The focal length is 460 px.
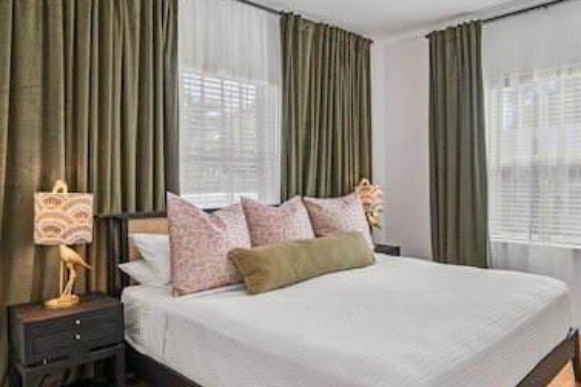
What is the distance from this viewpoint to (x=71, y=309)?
7.84ft

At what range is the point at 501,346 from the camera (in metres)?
1.83

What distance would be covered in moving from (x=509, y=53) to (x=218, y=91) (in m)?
2.45

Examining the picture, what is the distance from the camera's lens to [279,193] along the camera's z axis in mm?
3920

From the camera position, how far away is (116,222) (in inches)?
112

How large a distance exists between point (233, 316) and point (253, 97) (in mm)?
2111

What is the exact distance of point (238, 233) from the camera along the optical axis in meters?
2.79

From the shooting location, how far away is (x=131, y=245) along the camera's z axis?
2.85m

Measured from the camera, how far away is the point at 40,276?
2653 millimetres

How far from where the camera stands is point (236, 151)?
143 inches

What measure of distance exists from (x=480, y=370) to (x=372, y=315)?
1.69 ft

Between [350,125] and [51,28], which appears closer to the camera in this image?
[51,28]

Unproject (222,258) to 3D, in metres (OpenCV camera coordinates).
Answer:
(-0.37, 0.36, 2.61)

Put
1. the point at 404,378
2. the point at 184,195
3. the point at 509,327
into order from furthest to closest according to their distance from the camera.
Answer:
the point at 184,195, the point at 509,327, the point at 404,378

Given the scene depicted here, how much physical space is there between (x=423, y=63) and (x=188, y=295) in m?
3.20

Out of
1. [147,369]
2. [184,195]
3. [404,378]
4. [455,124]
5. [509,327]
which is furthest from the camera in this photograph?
[455,124]

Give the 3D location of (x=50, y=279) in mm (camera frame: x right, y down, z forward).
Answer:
(-1312, 470, 2680)

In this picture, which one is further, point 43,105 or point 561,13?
point 561,13

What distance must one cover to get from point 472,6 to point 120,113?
293 cm

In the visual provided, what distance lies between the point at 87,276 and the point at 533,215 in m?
3.30

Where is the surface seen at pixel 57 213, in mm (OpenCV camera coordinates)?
(-1135, 94, 2379)

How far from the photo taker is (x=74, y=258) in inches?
97.0
